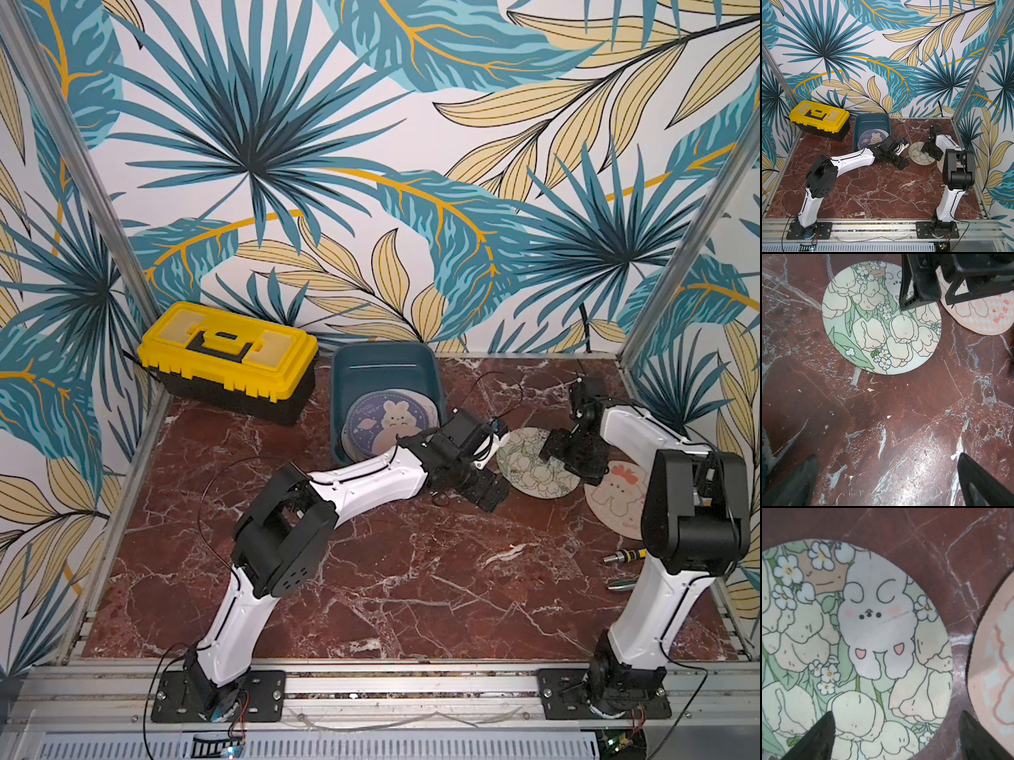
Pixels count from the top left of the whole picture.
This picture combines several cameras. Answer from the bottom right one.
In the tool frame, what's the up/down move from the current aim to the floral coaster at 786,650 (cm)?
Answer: Target offset 2.6 centimeters up.
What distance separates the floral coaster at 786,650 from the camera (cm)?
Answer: It's about 11.2 centimeters away.
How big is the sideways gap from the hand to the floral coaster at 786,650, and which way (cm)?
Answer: My estimate is 8.0 centimeters to the left.
